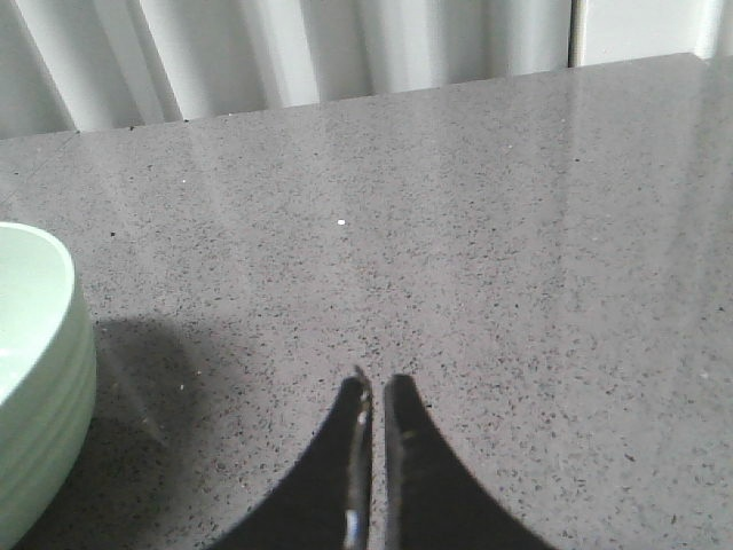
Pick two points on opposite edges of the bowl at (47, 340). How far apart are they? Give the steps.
Physical span ≈ 12.0 cm
Edges: (48, 234), (48, 504)
Span in the image = 504 - 234 = 270 px
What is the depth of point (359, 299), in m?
0.345
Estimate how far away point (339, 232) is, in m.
0.407
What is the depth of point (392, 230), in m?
0.399
